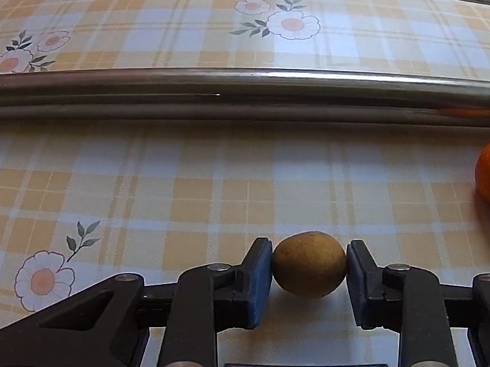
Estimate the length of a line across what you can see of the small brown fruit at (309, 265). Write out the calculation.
Physical size ≈ 2.4 cm
Endpoints: (309, 231), (309, 298)
Apparent size = 298 - 231 = 67 px
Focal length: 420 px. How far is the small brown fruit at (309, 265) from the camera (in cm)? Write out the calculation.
Distance from the camera = focal length × physical size / apparent size = 420 × 2.4 / 67 = 15.0 cm
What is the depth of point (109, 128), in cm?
21.4
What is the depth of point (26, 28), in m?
0.276
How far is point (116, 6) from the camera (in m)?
0.300
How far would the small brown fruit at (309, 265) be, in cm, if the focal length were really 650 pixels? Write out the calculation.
Distance from the camera = focal length × physical size / apparent size = 650 × 2.4 / 67 = 23.3 cm
